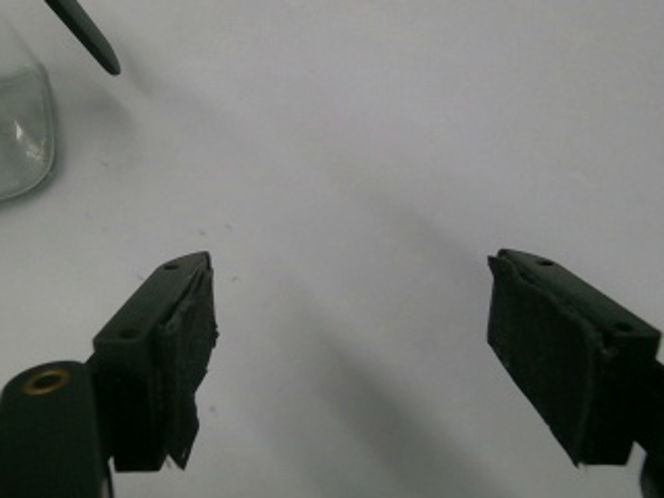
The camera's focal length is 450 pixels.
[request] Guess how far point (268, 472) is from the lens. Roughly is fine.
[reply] about 6 inches
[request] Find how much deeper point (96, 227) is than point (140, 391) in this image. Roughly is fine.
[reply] about 4 inches
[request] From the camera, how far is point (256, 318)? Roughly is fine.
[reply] about 6 inches
